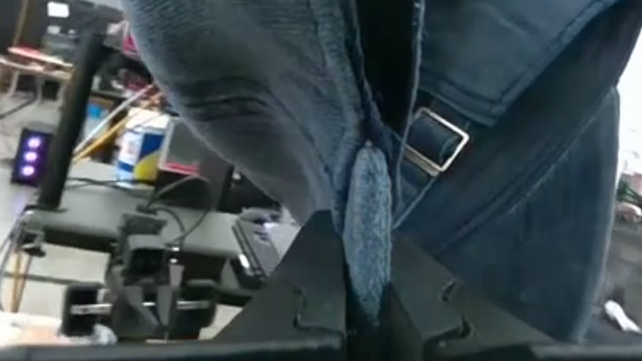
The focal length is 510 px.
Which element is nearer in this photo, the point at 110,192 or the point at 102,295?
the point at 102,295

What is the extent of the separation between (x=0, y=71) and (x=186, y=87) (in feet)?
14.050

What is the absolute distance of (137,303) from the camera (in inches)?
24.19

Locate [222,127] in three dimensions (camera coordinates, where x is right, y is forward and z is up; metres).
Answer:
(-0.025, 0.126, 0.013)

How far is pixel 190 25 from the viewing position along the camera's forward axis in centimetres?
10.7

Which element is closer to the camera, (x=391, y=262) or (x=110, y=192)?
(x=391, y=262)

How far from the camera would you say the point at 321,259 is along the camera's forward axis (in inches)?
3.28

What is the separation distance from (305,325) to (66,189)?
1.172m

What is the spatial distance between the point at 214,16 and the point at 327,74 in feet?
0.096

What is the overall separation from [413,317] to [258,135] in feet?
0.220

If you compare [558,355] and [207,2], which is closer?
[558,355]

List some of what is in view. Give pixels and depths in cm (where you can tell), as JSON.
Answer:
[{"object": "table", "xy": [96, 220], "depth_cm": 101.0}, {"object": "strap buckle", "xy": [434, 145]}]

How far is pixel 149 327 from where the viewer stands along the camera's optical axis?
2.025ft

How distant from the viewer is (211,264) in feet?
3.530

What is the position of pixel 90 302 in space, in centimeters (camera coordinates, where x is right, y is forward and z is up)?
(-28.7, 63.2, -15.1)

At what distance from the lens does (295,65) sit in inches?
3.91

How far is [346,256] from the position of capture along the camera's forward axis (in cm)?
8.7

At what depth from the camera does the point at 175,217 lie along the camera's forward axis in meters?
1.181
